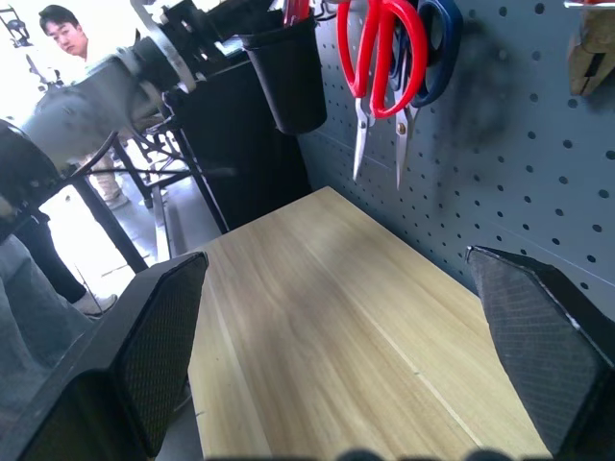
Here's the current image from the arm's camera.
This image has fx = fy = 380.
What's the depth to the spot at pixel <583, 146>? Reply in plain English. The depth is 9.1 inches.
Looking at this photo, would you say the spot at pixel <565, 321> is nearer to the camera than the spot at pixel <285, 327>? yes
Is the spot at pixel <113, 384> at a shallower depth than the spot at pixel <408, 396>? yes
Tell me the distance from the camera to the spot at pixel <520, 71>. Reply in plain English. Roughly 9.7 inches from the viewpoint.
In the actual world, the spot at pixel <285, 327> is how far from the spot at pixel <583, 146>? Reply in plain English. It's about 12.0 inches.
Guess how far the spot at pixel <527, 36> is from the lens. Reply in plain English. The spot at pixel <527, 36> sits about 9.1 inches away.
